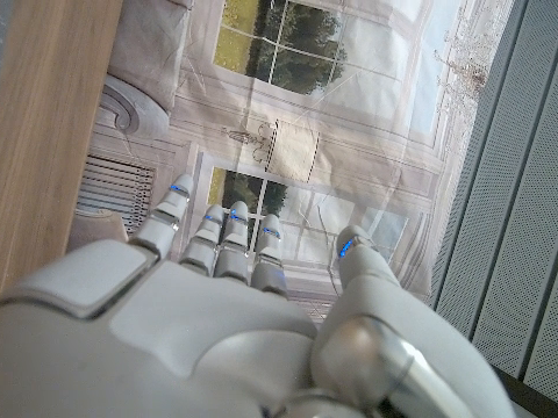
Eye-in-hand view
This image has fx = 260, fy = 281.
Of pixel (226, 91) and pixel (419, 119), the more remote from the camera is pixel (419, 119).
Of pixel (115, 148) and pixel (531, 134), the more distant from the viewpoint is pixel (531, 134).
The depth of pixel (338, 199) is 0.664 m.
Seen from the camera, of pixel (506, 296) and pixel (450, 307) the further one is pixel (450, 307).
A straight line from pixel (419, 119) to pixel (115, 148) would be 0.686 m long.
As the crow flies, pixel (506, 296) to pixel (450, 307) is 0.250 m.
